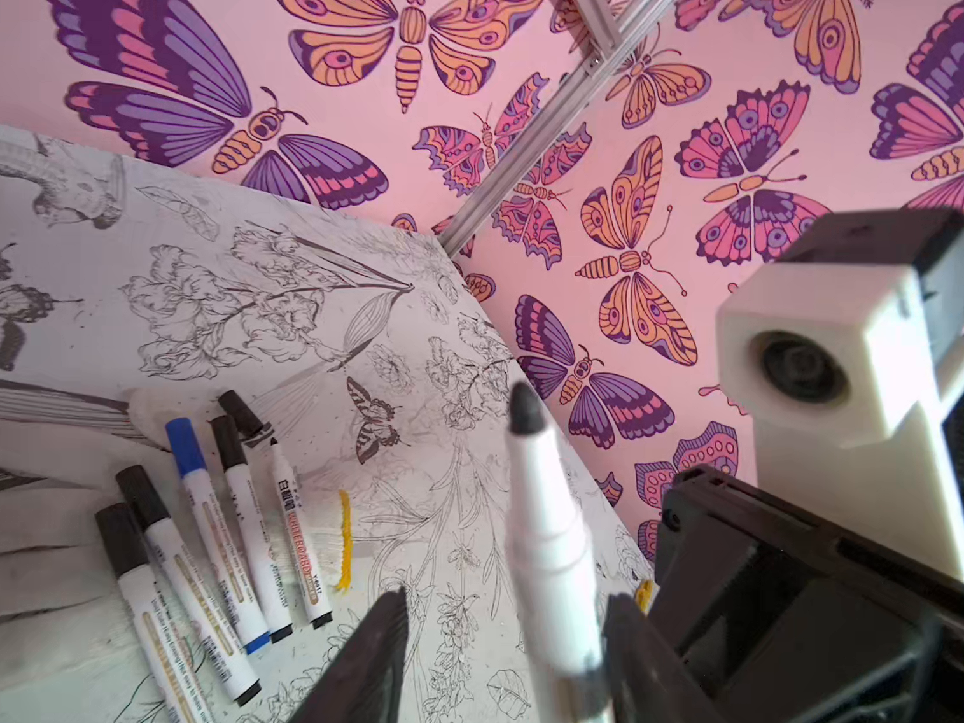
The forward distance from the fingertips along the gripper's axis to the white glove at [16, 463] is 11.2 cm.
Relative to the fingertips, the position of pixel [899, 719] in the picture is lower.
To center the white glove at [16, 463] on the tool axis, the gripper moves 25.0 cm to the left and 4.8 cm down.
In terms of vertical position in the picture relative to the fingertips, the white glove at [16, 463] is further up.
